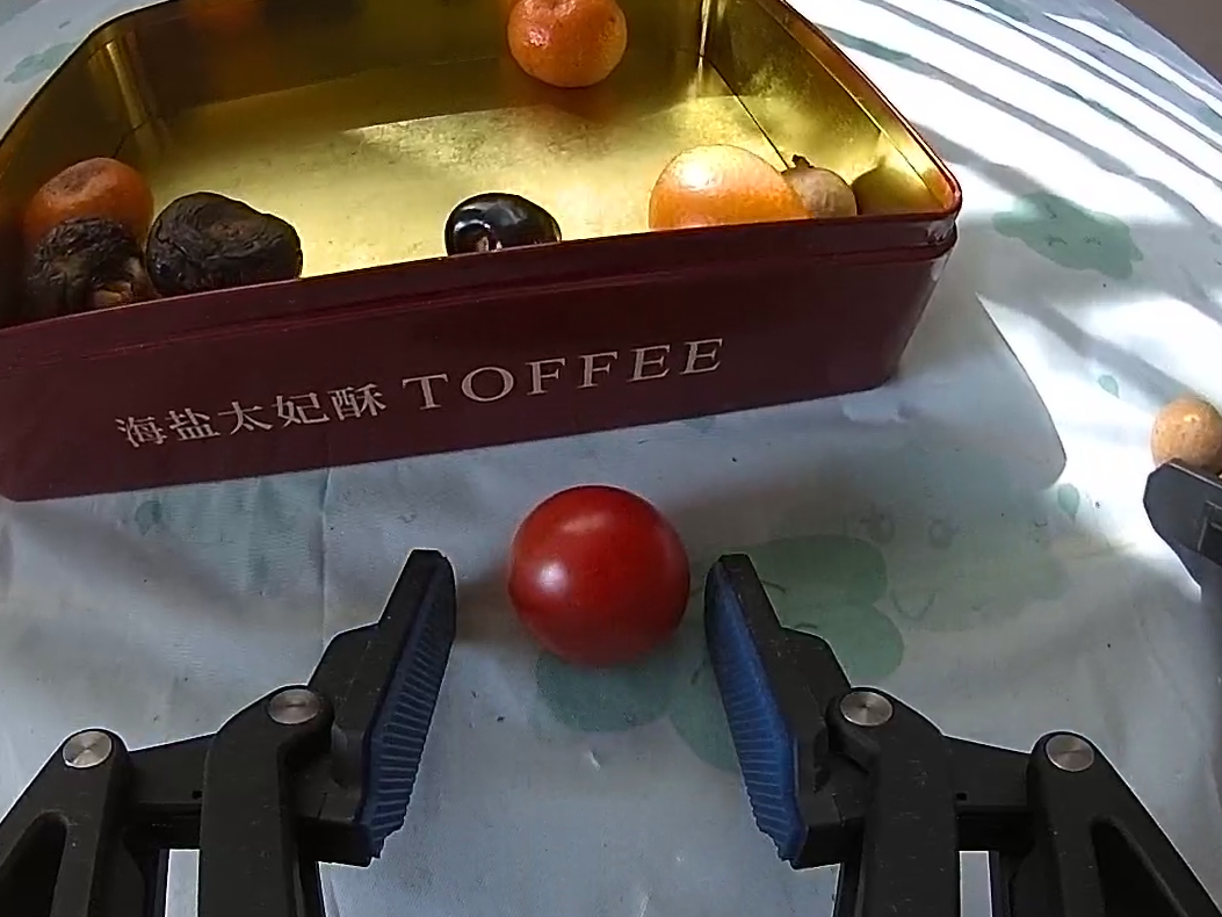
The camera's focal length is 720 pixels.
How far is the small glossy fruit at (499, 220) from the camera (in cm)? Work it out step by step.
Real size ≈ 2.5 cm
Opposite edges: (444, 227), (550, 214)
Size in pixels = √((550 - 444)² + (227 - 214)²) = 107 px
Distance = focal length × real size / size in pixels = 720 × 2.5 / 107 = 16.8 cm
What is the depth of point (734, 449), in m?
0.148
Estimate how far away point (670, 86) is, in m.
0.246
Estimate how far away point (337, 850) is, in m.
0.063
